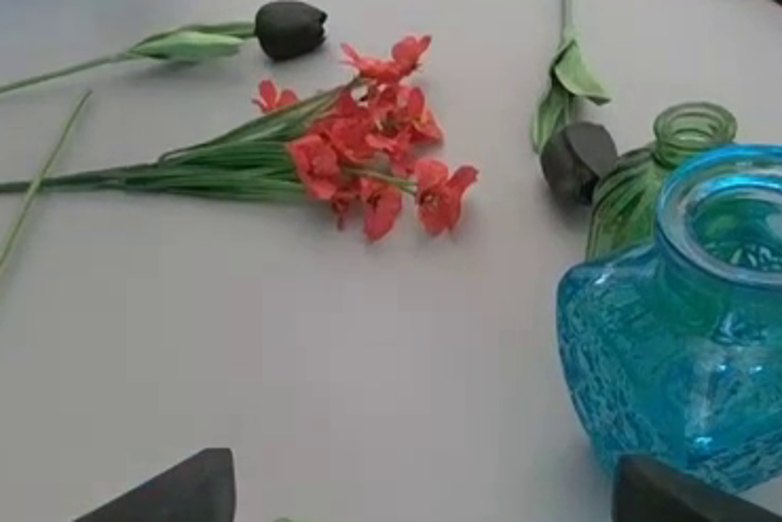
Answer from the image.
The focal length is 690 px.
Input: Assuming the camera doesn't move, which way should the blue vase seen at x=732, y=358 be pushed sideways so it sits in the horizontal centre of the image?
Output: Left.
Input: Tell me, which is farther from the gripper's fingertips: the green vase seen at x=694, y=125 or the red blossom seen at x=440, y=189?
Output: The red blossom.
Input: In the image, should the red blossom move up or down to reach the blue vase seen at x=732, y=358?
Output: Down.
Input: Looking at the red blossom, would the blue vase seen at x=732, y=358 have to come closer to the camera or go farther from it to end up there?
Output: Farther.
